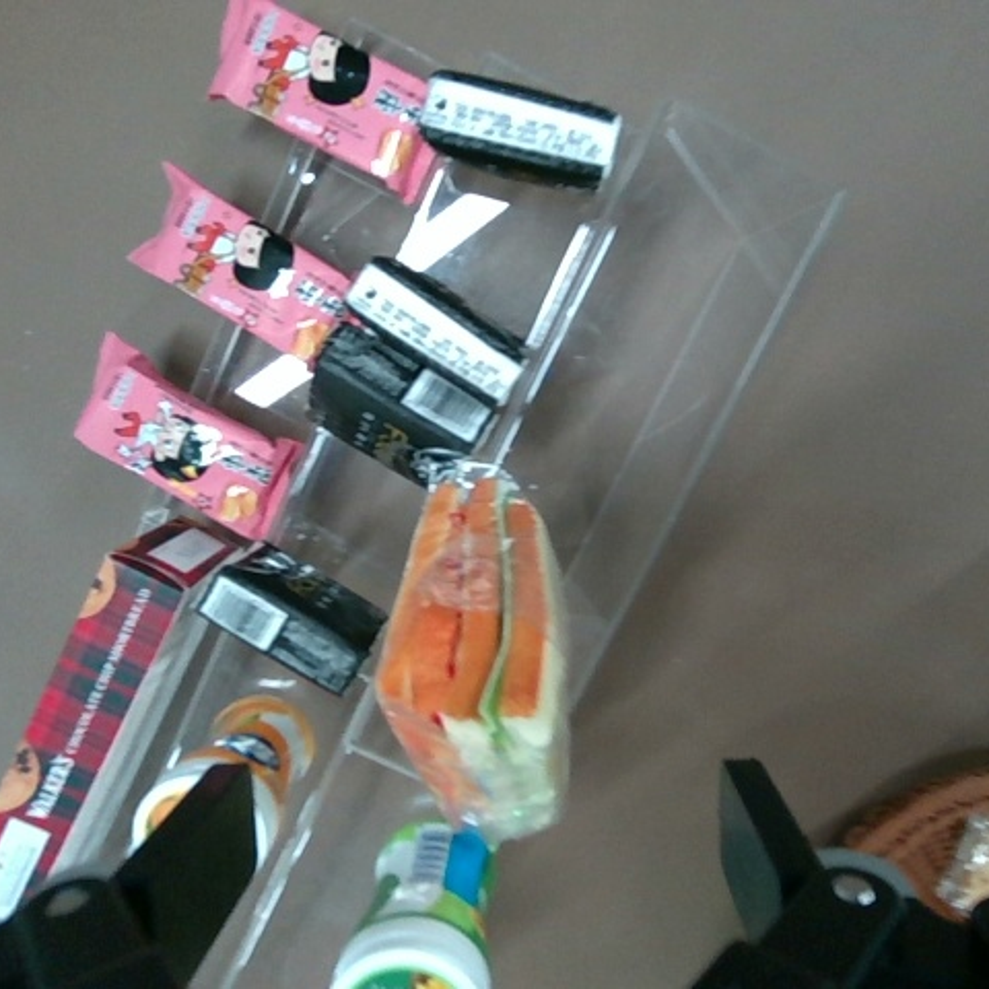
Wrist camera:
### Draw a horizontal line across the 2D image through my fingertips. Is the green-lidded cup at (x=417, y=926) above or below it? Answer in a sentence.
In the 2D image, the green-lidded cup at (x=417, y=926) is below the fingertips.

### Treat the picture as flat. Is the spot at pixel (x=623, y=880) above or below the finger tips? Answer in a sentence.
The spot at pixel (x=623, y=880) appears below the finger tips in the picture.

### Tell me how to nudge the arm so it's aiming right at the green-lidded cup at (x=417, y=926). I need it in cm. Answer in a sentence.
To aim the arm at the green-lidded cup at (x=417, y=926), jog it 3 cm left and 11 cm down.

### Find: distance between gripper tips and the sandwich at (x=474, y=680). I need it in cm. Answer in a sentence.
From the end effector fingertips to the sandwich at (x=474, y=680) it is 7 cm.

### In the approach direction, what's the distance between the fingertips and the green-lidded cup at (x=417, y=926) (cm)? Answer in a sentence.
The green-lidded cup at (x=417, y=926) lies ahead of the gripper tips, along the gripper axis, by 10 cm.

